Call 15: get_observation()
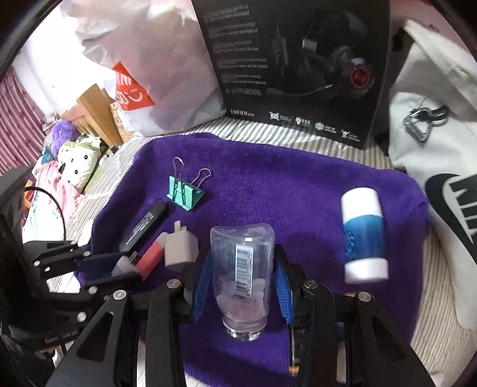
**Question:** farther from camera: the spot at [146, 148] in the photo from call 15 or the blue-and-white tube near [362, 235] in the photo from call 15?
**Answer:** The spot at [146, 148] in the photo from call 15

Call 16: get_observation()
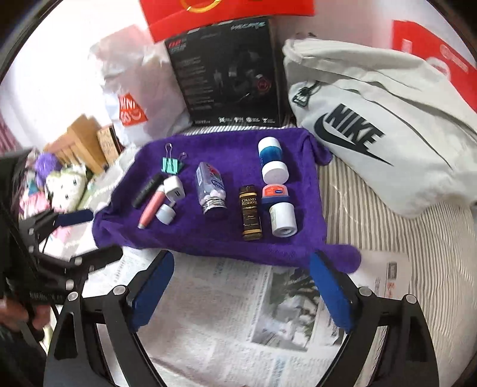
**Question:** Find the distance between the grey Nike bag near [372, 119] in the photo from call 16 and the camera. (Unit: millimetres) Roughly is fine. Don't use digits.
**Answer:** One hundred seventy-one millimetres

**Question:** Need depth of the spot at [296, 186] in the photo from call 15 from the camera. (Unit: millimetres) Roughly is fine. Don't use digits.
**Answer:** One hundred seventy-seven millimetres

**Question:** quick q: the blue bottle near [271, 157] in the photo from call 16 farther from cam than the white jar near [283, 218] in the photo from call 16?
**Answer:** Yes

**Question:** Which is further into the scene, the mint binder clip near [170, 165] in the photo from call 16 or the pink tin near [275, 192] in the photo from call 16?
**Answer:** The mint binder clip

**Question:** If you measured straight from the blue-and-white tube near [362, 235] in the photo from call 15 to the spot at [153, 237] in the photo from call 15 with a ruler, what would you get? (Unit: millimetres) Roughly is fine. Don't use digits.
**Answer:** Two hundred millimetres

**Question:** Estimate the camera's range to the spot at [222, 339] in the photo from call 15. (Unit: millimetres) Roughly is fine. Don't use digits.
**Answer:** One hundred twenty-one millimetres

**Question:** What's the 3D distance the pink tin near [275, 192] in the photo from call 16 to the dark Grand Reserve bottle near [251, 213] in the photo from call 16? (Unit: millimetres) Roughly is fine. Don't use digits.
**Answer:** Forty millimetres

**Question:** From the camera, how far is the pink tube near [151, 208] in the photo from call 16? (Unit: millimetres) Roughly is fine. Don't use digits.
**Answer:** Two hundred sixty-five millimetres

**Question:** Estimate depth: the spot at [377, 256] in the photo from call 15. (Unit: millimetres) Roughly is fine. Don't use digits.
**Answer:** One hundred millimetres

